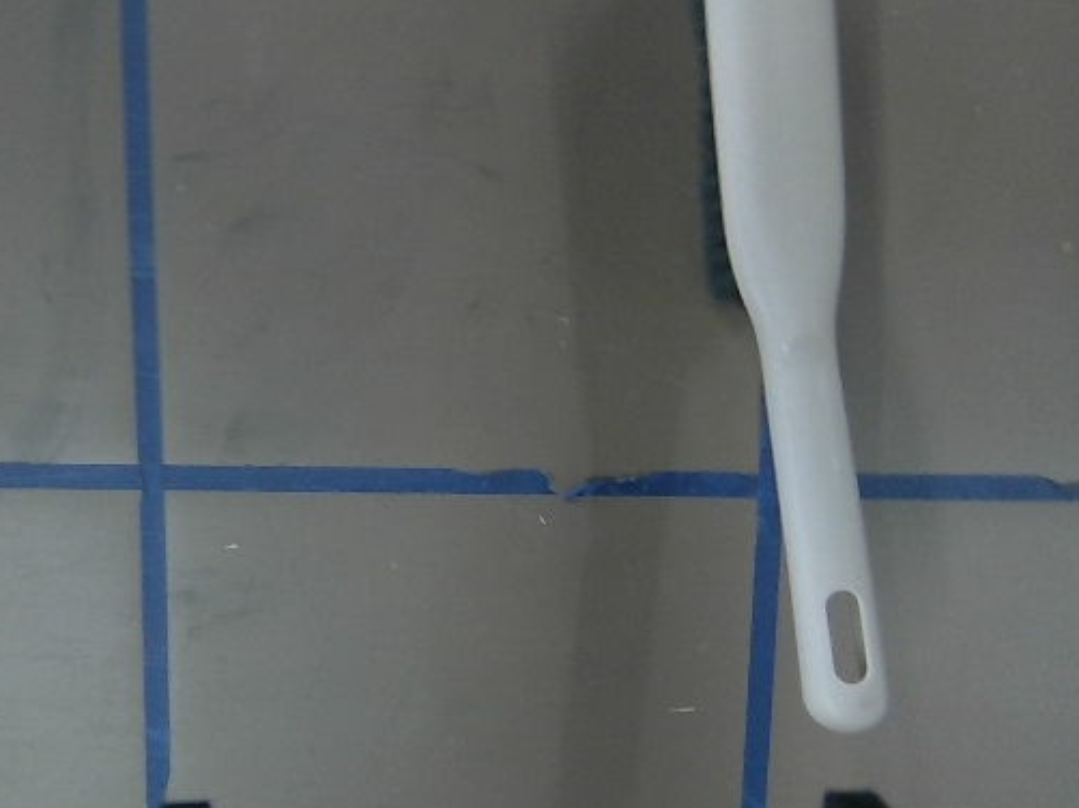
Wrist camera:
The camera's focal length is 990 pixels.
> Is the width of the white brush handle at (817, 491) above 5 cm?
no
> I need the length of the white brush handle at (817, 491). Give it in cm.
12.2 cm
> Depth reading at the white brush handle at (817, 491) in cm?
30.9 cm
